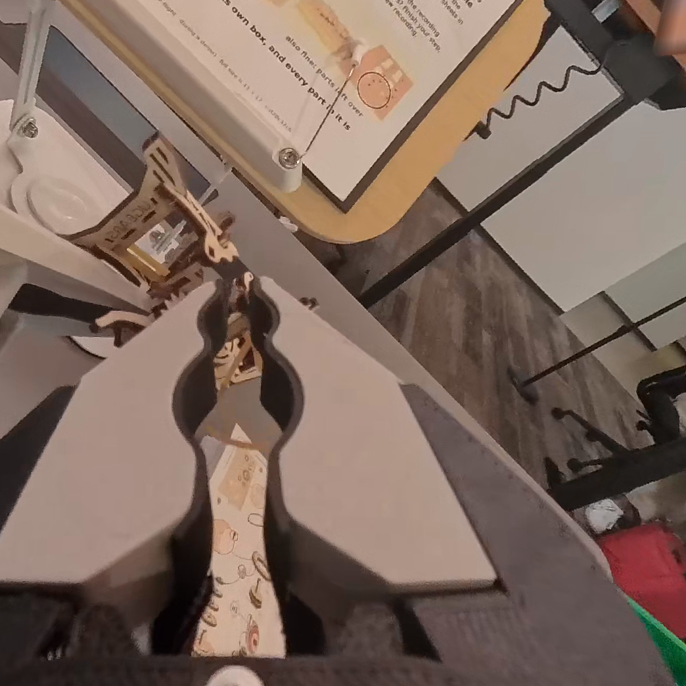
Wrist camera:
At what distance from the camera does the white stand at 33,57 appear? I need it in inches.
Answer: approximately 12.5 in
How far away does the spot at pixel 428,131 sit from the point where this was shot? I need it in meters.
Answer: approximately 0.345 m
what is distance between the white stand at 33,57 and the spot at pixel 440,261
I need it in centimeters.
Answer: approximately 336.7 cm
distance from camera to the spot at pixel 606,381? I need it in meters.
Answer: approximately 4.956 m
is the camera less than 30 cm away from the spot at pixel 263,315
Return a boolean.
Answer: true
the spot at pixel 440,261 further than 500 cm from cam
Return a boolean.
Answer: false
